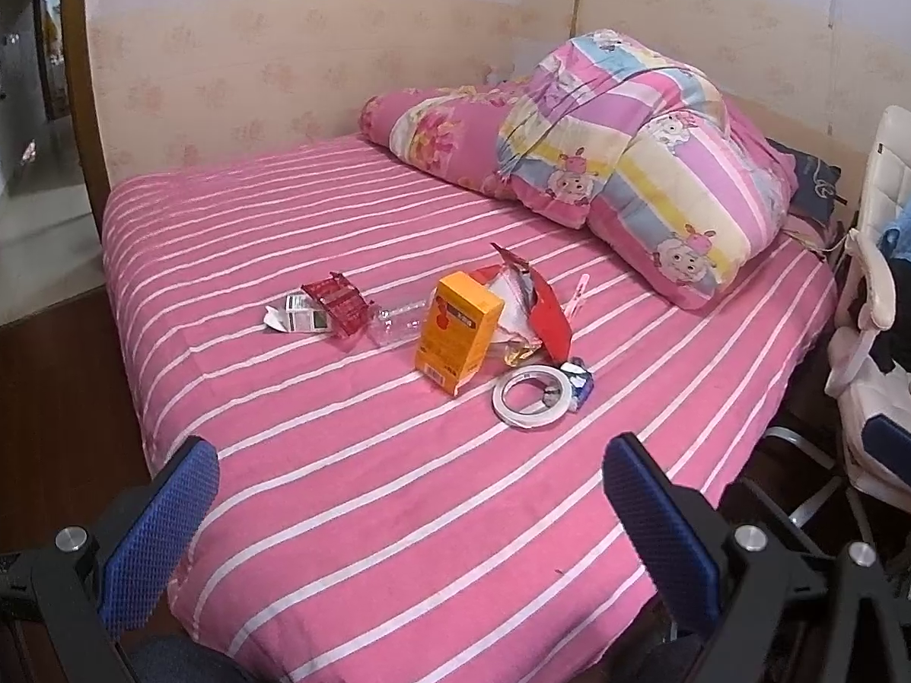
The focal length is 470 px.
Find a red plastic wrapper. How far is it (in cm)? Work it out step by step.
Pixel: (347, 311)
Opposite edges: (323, 279), (358, 331)
Span in pixels = sqrt((358 - 323)^2 + (331 - 279)^2) = 63 px
True span: about 9.4 cm
Depth = focal length * true span / span in pixels = 470 * 9.4 / 63 = 70.1 cm
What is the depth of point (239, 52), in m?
1.474
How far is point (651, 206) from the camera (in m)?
0.778
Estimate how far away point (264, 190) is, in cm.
115.2
